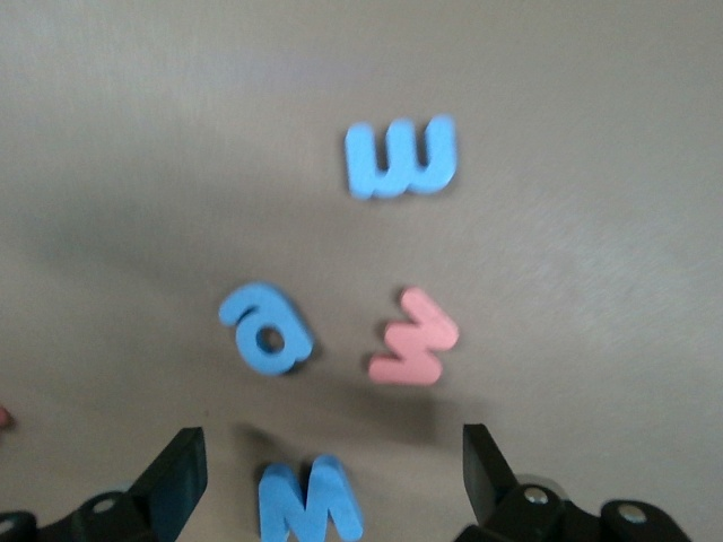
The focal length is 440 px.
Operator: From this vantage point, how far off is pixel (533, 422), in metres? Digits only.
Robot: 0.164
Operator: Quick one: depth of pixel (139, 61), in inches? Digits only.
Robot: 6.1
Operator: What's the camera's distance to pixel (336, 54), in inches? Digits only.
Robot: 6.1
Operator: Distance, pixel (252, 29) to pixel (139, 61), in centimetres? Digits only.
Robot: 4.2
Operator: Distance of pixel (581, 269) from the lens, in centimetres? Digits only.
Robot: 15.9
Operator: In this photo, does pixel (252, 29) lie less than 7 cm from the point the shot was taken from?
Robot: No.
